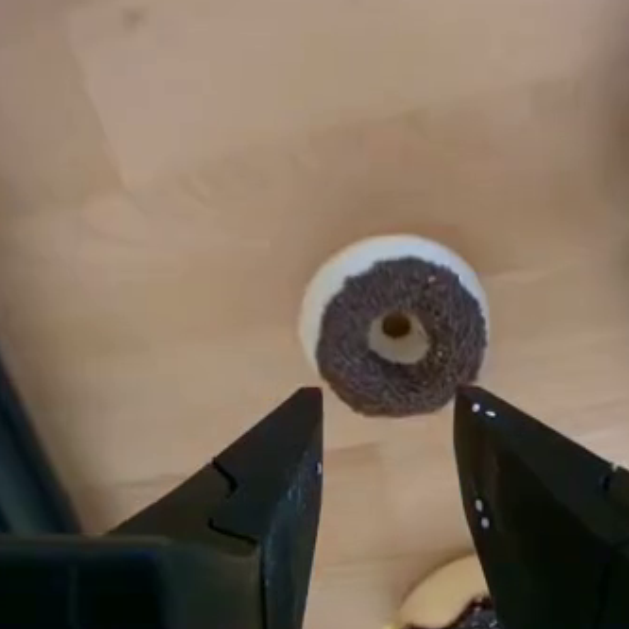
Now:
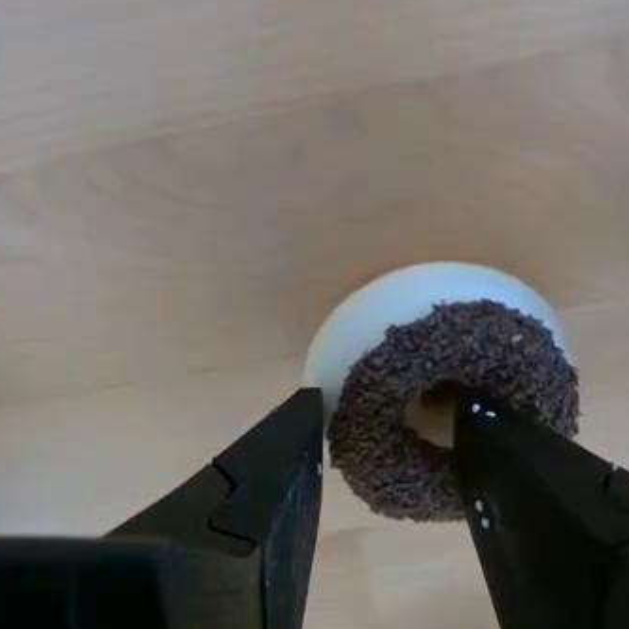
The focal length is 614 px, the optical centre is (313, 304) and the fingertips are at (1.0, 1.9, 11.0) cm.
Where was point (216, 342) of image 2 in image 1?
[264, 302]
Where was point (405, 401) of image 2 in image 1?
[365, 328]
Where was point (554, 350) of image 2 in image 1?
[459, 287]
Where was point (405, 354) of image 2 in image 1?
[357, 294]
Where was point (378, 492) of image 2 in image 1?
[353, 393]
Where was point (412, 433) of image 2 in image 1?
[374, 353]
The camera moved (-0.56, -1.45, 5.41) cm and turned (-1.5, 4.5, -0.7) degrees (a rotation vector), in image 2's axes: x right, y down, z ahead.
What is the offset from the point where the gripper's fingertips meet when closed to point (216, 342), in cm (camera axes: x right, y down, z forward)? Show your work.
Same point in image 1: (264, 302)
Lens distortion: small
Corrected for the turn = (264, 302) rotated by (1.5, -4.5, 0.7) degrees = (215, 285)
Shift in y = 285 - 342 = -57 px
Pixels from centre = 285 - 304 = -19 px
Depth = (focal length × move down - pixels from centre × move ahead) / shift = (614 × (-1.45) - (-19) × 5.41) / (-57) = (-890.3 - (-102.79)) / (-57) = -787.51 / (-57) = 13.8 cm
Right of the camera = (x - centre x) × depth / focal length = (216 - 313) × 13.8 / 614 = -2.2 cm
Down from the camera = (y - centre y) × depth / focal length = (342 - 304) × 13.8 / 614 = 0.9 cm
From the fingertips = (right, down, depth) - fingertips = (-2.2, 0.9, 13.8) - (1.0, 1.9, 11.0) = (-3.2, -1.0, 2.8) cm
If I closed now, would that point be between the fingertips? no
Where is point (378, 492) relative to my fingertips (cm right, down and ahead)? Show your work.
Same point in image 1: (353, 393)
Lens distortion: small
Corrected for the turn = (353, 393) rotated by (1.5, -4.5, 0.7) degrees = (304, 377)
Shift in y = 377 - 492 = -115 px
Pixels from centre = 377 - 304 = 73 px
Depth = (focal length × move down - pixels from centre × move ahead) / shift = (614 × (-1.45) - 73 × 5.41) / (-115) = (-890.3 - 394.93) / (-115) = -1285.23 / (-115) = 11.2 cm
Right of the camera = (x - centre x) × depth / focal length = (378 - 313) × 11.2 / 614 = 1.2 cm
Down from the camera = (y - centre y) × depth / focal length = (492 - 304) × 11.2 / 614 = 3.4 cm
From the fingertips = (right, down, depth) - fingertips = (1.2, 3.4, 11.2) - (1.0, 1.9, 11.0) = (0.2, 1.5, 0.2) cm
If I closed now, would that point be between the fingertips? maybe
